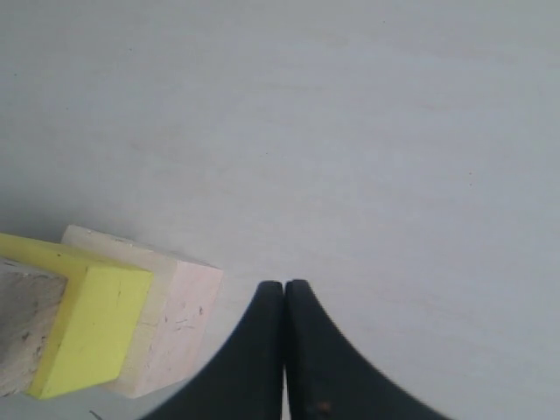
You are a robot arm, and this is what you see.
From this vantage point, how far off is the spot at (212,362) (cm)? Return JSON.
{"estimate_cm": 7.6}
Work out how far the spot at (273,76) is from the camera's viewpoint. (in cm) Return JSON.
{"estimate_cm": 35.3}
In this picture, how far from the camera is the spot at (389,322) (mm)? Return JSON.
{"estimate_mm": 288}
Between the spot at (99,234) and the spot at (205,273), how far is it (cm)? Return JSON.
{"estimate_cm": 7.5}
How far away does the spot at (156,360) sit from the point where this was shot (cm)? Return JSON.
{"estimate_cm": 24.5}
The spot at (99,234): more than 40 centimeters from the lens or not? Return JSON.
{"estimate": false}
